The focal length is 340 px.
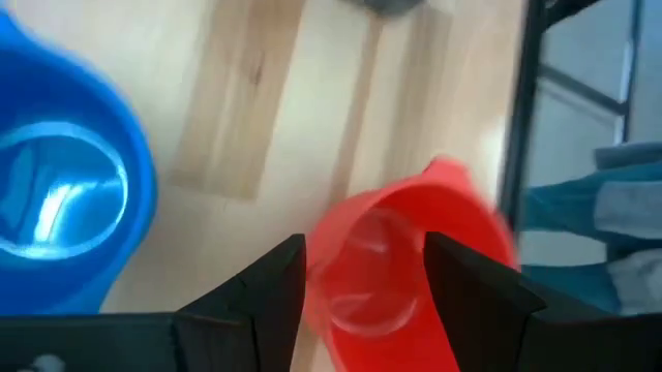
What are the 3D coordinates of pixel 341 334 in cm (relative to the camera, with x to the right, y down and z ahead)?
(0.4, 6.8, 15.7)

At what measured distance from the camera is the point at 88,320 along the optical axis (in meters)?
0.035

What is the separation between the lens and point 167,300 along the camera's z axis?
0.456 feet

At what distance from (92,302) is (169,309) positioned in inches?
2.05

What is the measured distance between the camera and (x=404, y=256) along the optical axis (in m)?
0.170

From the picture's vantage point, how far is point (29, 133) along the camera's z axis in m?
0.126

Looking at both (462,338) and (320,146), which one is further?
(320,146)

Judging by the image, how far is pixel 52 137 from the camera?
129mm

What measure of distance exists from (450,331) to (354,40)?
0.148m

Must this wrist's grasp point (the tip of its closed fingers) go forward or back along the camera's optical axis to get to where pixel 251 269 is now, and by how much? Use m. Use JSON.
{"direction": "back", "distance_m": 0.032}

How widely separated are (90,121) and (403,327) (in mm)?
165

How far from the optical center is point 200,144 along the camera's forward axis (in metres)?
0.147

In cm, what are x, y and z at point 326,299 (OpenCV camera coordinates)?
(-0.4, 5.2, 15.8)

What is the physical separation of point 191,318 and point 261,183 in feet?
0.392

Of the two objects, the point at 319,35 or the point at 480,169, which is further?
the point at 480,169

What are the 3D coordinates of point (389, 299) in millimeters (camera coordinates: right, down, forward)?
(28, 55, 169)

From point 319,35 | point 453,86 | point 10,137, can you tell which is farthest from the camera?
point 453,86

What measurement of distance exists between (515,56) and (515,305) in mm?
208

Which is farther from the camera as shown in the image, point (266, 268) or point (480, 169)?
point (480, 169)

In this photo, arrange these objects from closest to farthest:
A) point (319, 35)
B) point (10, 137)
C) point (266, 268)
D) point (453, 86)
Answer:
point (266, 268)
point (10, 137)
point (319, 35)
point (453, 86)

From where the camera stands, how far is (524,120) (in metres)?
0.215

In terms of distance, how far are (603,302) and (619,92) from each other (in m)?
1.205

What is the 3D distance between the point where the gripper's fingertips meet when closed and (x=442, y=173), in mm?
43

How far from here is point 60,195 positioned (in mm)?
128

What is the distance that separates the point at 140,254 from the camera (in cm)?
13.6

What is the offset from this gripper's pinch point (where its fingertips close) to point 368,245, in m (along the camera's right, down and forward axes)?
(0.007, 0.009, 0.058)

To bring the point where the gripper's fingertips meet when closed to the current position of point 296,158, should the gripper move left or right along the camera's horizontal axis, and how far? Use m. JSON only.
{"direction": "left", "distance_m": 0.028}
